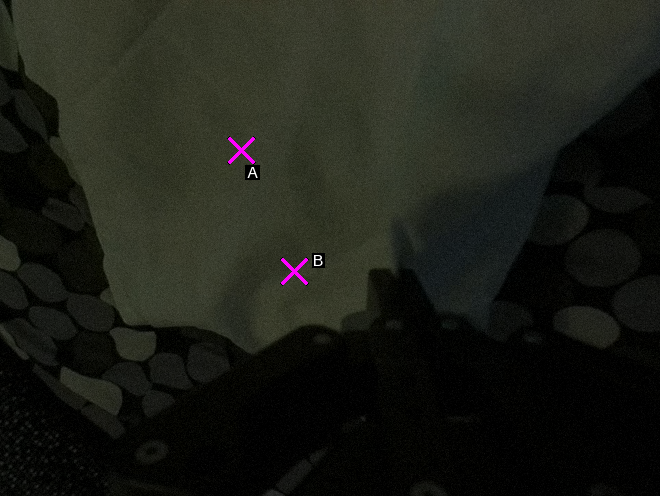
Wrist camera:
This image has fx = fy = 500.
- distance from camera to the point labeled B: 31.0 centimetres
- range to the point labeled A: 28.5 centimetres
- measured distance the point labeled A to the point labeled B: 7.9 centimetres
